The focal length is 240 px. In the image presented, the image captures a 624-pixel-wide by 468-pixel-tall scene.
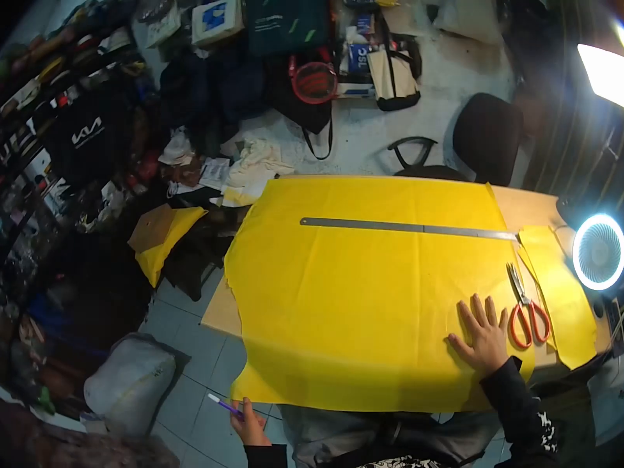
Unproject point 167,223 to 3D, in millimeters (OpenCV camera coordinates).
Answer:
(-876, -72, 1262)

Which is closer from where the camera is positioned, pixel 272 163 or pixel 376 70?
pixel 376 70

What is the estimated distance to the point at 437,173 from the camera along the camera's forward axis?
4.174 feet

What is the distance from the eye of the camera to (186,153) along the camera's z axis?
149.0cm

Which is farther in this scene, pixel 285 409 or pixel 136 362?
pixel 136 362

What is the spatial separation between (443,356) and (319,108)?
118.5cm

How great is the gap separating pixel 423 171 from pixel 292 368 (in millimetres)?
1287

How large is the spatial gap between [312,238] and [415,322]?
32.4 cm

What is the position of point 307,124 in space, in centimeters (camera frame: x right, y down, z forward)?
(-2.7, -62.7, 127.2)

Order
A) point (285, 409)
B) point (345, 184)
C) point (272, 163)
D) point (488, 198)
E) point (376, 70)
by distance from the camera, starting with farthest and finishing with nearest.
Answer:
point (272, 163), point (376, 70), point (345, 184), point (488, 198), point (285, 409)

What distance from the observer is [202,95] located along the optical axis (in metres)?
1.200

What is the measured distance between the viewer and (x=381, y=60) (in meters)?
0.823

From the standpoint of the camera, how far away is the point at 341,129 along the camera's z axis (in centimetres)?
131.3

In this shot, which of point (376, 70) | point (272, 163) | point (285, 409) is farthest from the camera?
point (272, 163)

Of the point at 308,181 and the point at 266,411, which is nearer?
the point at 308,181

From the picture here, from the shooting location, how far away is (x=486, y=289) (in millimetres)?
407

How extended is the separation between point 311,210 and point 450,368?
537 mm

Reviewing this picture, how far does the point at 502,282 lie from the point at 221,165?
1658 mm

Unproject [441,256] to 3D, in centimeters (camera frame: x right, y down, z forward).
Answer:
(29.5, 5.1, 49.1)

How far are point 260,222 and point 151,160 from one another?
4.430ft

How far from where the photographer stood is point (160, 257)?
1.187 m

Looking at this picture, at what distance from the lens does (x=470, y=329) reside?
13.94 inches

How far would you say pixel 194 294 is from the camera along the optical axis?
2093mm
